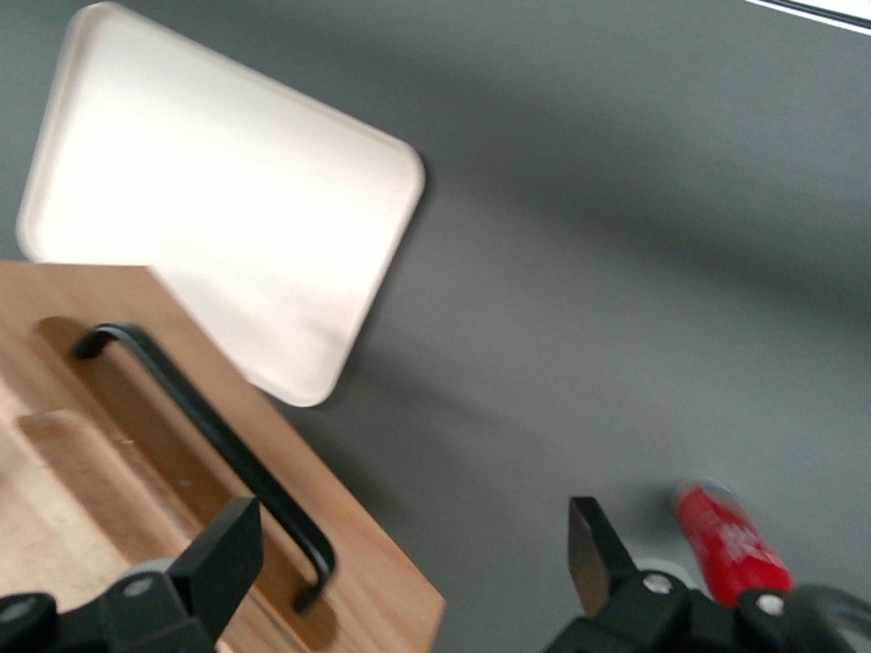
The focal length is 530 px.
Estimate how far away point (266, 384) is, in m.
0.520
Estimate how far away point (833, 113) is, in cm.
39.5
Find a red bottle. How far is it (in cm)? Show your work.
Location: (728, 546)
Edges: (696, 556), (757, 529)
Apparent size = √((757 − 696)² + (556 − 529)²) = 67 px
Physical size ≈ 5.0 cm
Depth = focal length × physical size ÷ apparent size = 530 × 5.0 ÷ 67 = 39.6 cm
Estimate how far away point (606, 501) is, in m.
0.473
